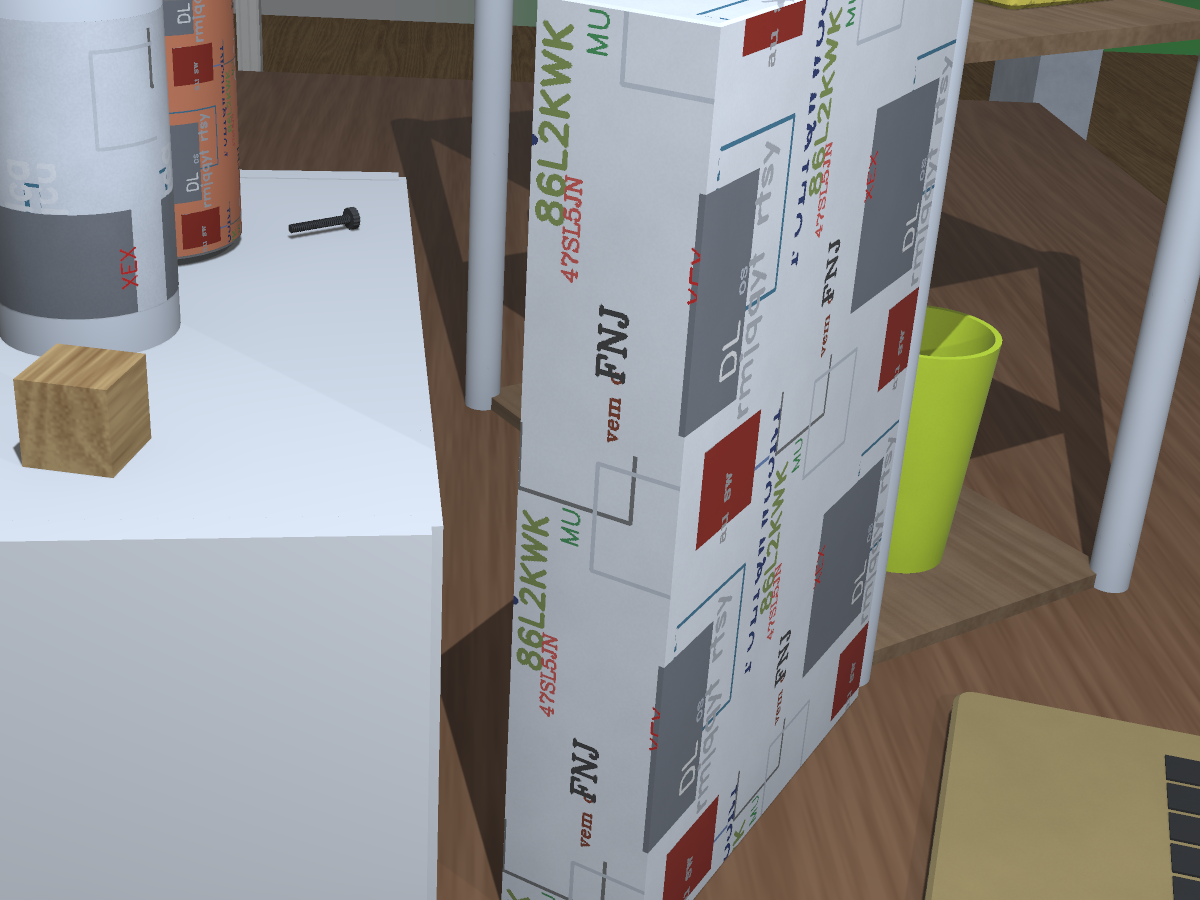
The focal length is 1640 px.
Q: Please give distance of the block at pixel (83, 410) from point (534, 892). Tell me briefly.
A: The direct distance between the block at pixel (83, 410) and point (534, 892) works out to 221 mm.
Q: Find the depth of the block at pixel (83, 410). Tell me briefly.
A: The block at pixel (83, 410) is at a depth of 484 mm.
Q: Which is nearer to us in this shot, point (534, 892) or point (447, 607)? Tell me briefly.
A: Between point (534, 892) and point (447, 607), the one more in the foreground is point (534, 892).
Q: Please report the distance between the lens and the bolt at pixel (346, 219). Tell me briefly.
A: The bolt at pixel (346, 219) sits 709 mm from the camera.
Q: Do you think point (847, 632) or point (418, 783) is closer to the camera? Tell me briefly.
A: Of point (418, 783) and point (847, 632), the one nearer the lens is point (418, 783).
